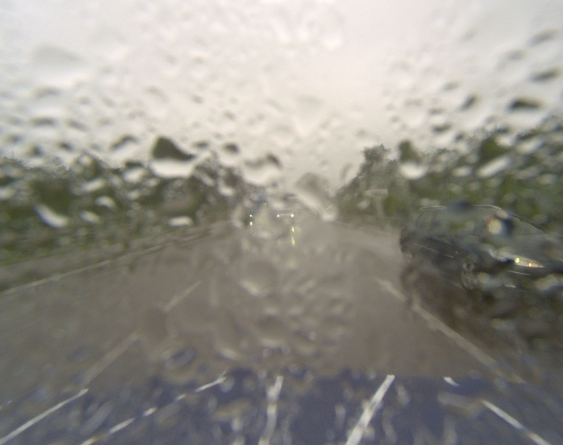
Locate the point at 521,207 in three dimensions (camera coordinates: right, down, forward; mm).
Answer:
(7070, -435, 9623)

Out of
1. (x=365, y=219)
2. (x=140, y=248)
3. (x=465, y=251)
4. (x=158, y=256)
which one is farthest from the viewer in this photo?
(x=365, y=219)

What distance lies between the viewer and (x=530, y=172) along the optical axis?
3844cm

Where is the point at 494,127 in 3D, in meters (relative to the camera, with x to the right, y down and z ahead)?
(29.71, -13.28, 45.15)

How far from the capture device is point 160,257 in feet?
40.3

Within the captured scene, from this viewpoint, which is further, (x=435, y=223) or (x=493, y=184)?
(x=493, y=184)

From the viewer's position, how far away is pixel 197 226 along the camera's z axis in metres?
33.8

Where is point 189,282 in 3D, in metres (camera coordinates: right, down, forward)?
(-2.16, 1.40, 7.73)

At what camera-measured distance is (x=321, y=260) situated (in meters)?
10.2

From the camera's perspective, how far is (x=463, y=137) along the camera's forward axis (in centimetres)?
5225

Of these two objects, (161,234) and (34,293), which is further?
(161,234)

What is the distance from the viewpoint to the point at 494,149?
147ft

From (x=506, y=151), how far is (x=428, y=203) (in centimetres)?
3897

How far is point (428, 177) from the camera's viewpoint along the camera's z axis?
6378 centimetres

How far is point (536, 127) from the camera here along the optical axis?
4005 centimetres

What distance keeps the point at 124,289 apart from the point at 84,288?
3.43 ft

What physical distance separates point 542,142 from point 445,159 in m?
33.6

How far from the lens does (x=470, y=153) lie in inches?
1865

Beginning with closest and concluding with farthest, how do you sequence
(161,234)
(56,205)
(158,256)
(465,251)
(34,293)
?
(465,251)
(34,293)
(158,256)
(56,205)
(161,234)

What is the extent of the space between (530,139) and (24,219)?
49.4 meters

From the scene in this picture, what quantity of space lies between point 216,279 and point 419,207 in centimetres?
1183

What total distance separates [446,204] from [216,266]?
987cm

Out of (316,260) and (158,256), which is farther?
(158,256)
